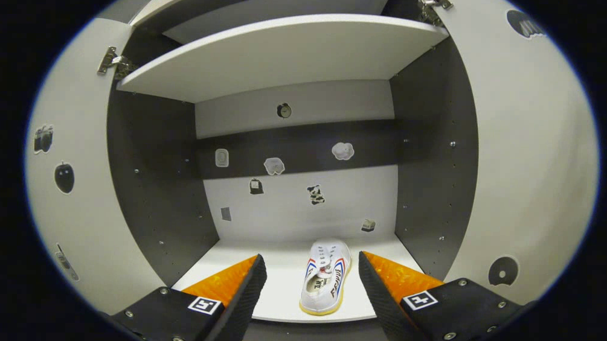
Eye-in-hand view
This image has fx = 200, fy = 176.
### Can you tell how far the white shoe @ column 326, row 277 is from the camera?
around 11.0 in

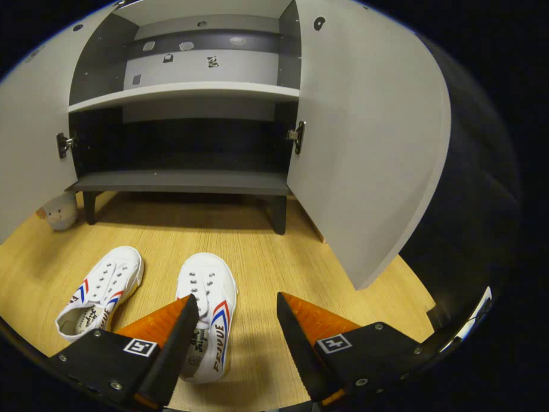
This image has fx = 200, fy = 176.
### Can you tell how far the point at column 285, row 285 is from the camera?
around 11.9 in

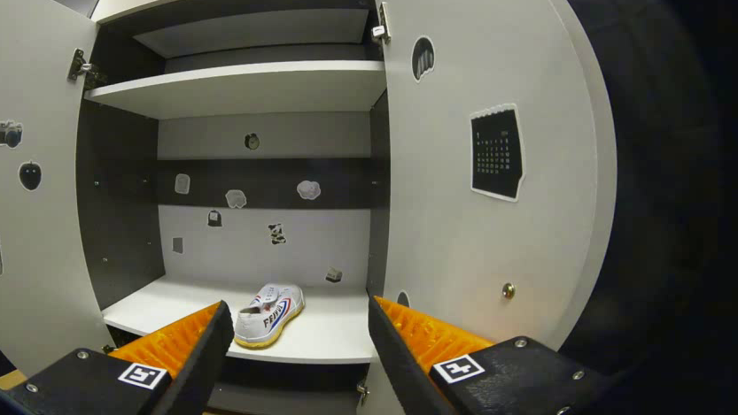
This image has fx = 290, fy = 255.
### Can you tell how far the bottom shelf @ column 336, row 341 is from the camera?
around 16.9 in

